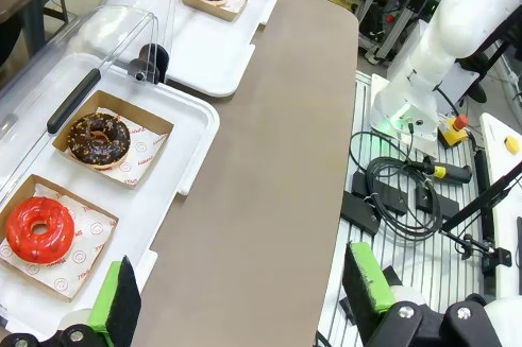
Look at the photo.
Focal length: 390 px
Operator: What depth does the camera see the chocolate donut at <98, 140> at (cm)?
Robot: 55.7
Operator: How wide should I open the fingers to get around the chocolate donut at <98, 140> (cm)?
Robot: 9.1
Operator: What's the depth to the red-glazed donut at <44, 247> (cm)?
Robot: 44.0
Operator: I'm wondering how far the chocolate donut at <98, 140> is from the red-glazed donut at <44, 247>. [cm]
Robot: 18.3
